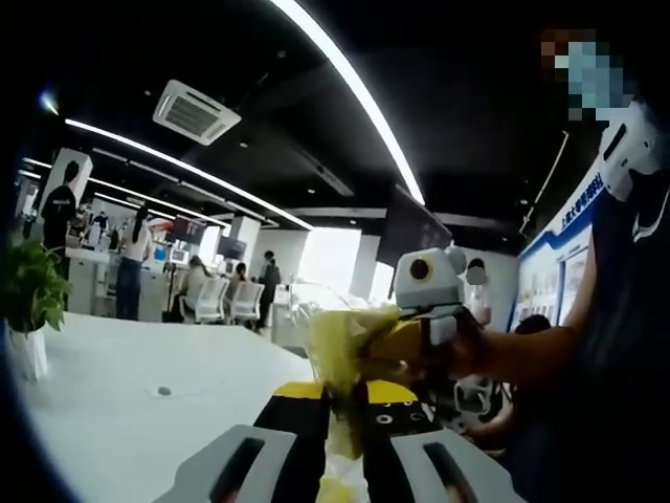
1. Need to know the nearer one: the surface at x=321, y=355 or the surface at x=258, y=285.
the surface at x=321, y=355
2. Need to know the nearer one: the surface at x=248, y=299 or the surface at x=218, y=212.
the surface at x=248, y=299
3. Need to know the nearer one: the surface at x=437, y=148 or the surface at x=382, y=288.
the surface at x=437, y=148
